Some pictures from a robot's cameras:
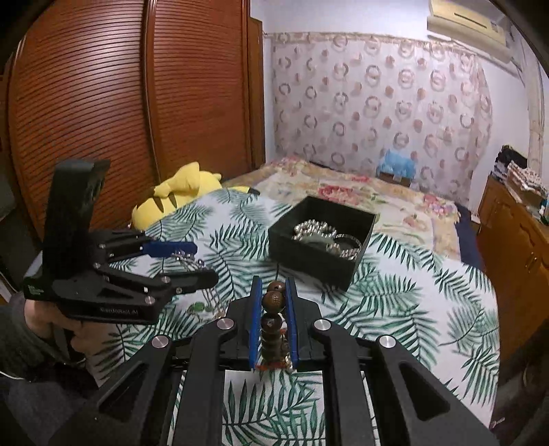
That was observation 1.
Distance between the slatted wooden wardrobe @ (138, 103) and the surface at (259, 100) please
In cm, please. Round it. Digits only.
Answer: 166
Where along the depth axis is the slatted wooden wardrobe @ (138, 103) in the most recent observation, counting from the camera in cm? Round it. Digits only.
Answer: 70
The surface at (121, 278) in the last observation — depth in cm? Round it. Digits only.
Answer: 12
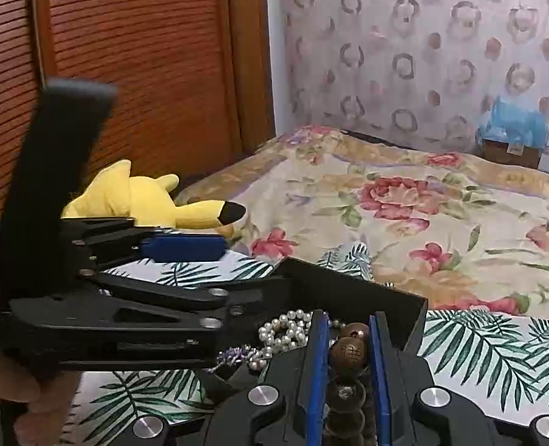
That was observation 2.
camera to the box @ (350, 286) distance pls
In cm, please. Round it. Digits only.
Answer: 29
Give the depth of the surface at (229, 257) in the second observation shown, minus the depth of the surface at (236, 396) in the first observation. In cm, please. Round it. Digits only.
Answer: 27
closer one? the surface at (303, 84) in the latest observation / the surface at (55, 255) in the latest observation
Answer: surface at (55, 255) in the latest observation
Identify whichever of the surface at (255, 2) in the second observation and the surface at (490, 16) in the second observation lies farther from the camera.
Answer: surface at (255, 2) in the second observation
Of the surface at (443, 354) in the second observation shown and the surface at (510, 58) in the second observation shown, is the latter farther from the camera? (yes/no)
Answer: yes
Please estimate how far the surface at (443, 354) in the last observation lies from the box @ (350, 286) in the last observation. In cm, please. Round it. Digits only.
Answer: 10
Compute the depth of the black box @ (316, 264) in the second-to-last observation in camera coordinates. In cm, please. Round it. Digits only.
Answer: 27
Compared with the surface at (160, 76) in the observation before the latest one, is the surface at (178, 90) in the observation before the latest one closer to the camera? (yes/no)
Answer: no
